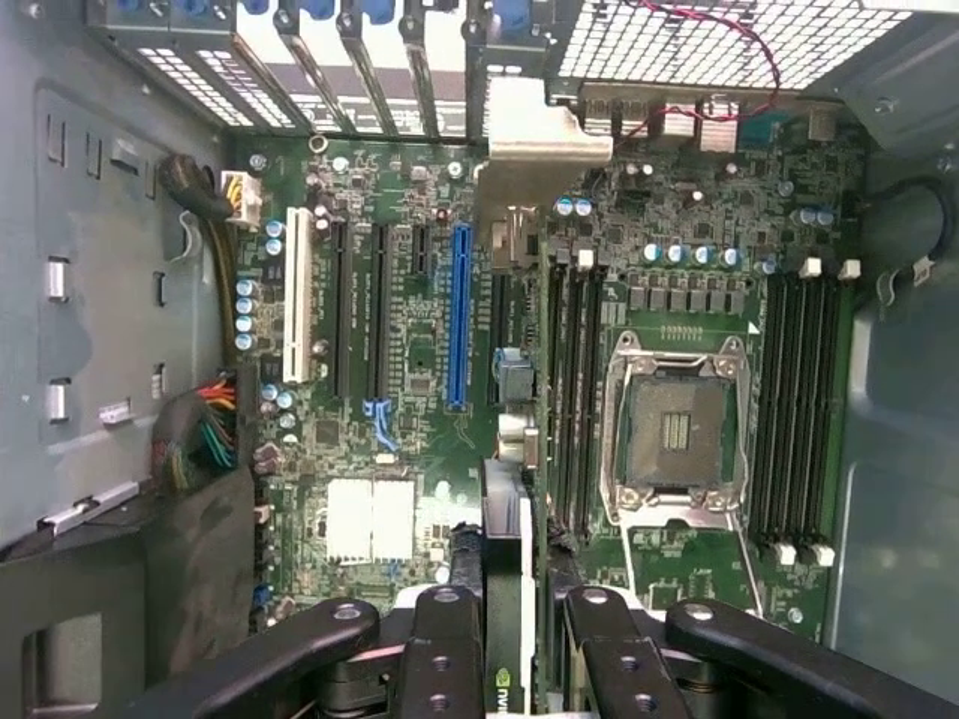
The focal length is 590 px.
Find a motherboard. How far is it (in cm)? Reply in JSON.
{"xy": [667, 330], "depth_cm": 30.6}
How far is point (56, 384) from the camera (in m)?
0.185
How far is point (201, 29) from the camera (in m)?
0.188
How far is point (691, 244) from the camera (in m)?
0.304
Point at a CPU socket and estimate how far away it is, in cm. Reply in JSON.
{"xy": [675, 465], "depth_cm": 31.0}
